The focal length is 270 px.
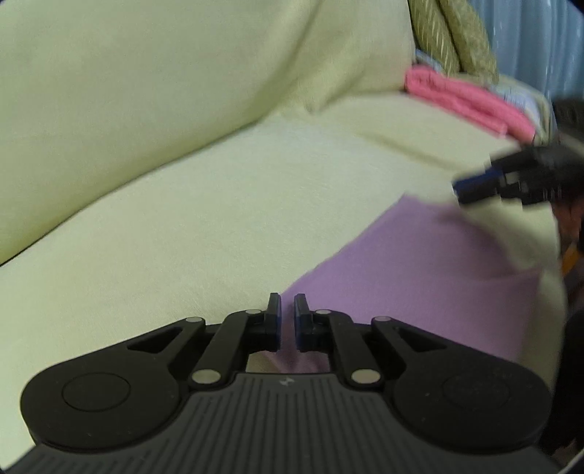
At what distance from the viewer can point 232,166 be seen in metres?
0.400

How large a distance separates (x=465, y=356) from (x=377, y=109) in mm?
633

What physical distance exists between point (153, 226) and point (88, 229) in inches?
4.62

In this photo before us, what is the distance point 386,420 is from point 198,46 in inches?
17.57

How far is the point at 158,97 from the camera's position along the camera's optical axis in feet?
1.051

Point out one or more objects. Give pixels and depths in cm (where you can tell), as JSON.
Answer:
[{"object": "purple cloth", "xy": [431, 266]}, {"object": "yellow-green sofa seat", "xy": [204, 204], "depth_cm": 33.3}, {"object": "folded pink garment", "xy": [464, 102], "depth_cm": 54.5}, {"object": "olive striped cushion", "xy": [453, 40], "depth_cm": 52.9}]

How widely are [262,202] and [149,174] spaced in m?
0.208

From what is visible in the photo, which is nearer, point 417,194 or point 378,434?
point 378,434

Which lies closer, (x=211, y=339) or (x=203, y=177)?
(x=211, y=339)

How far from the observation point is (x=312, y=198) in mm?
336

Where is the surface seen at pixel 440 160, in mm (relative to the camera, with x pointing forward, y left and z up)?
(414, -278, 141)

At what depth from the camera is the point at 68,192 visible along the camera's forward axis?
0.293 meters

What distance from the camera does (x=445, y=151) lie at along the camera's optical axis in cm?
43.6

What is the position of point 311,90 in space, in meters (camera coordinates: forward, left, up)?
(0.522, -0.057, 0.323)

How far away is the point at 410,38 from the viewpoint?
0.565 metres

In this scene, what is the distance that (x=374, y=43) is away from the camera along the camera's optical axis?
514 mm

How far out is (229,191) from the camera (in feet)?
1.157

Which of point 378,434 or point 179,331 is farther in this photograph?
point 179,331
